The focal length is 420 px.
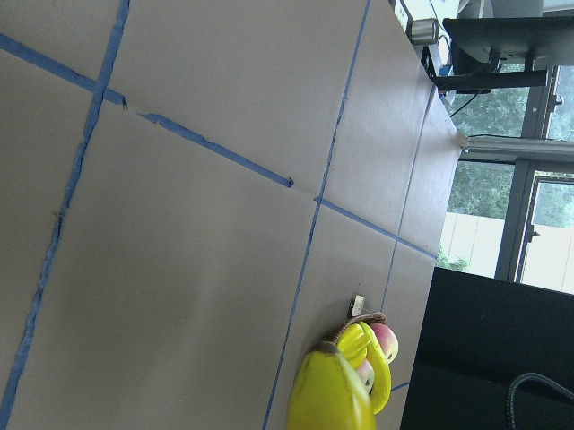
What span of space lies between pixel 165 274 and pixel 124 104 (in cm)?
17.4

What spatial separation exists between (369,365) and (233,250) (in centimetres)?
40.7

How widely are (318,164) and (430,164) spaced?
59.2 cm

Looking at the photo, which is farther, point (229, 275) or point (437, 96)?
point (437, 96)

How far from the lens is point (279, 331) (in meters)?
0.636

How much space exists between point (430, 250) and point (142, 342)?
3.396 feet

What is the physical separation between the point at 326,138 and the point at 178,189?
0.308m

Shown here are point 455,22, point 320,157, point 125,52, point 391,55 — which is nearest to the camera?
point 125,52

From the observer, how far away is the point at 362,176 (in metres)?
0.797

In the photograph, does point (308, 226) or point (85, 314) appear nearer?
point (85, 314)

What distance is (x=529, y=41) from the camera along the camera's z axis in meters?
0.987

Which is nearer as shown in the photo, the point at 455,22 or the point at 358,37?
the point at 358,37

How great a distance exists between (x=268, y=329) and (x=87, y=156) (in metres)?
0.366

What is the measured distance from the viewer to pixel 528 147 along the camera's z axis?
4.216 feet

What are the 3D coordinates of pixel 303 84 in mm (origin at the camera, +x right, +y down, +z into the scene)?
(23, -188, 590)

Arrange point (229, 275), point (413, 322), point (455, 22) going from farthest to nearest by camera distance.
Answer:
1. point (413, 322)
2. point (455, 22)
3. point (229, 275)

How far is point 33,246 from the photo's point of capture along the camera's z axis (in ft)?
1.061

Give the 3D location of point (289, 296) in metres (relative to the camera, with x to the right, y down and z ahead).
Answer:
(0.003, 0.123, 0.643)

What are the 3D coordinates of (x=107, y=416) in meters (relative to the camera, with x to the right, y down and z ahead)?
(-0.174, 0.193, 0.403)

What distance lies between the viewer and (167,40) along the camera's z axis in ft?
1.298

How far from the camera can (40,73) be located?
309mm

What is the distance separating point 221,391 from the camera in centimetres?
54.1

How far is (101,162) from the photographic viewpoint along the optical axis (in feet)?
1.180
